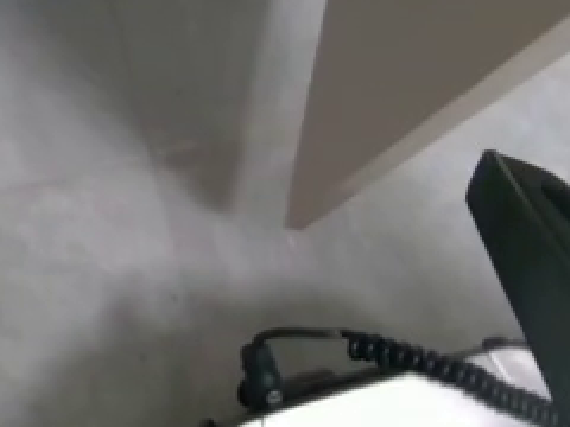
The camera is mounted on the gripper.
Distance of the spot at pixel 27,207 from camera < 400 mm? no
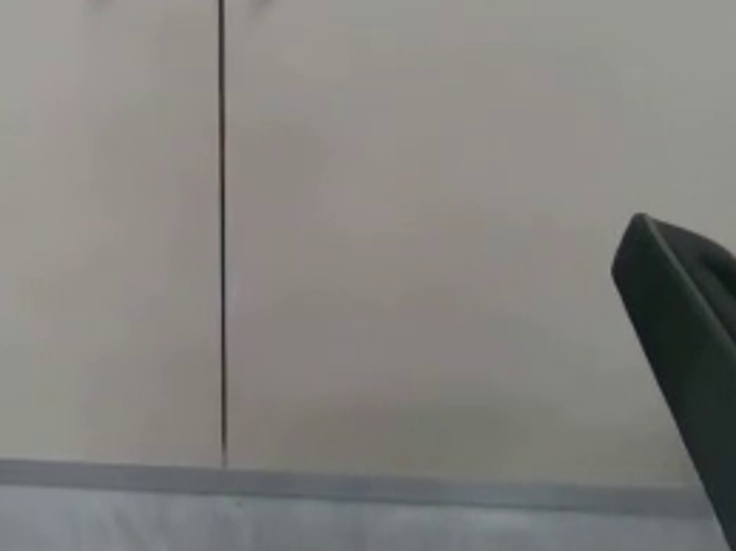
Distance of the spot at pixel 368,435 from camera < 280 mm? no
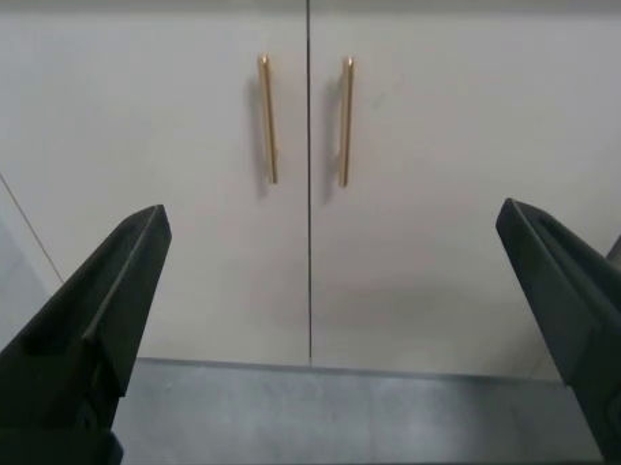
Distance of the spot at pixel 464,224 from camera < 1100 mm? yes
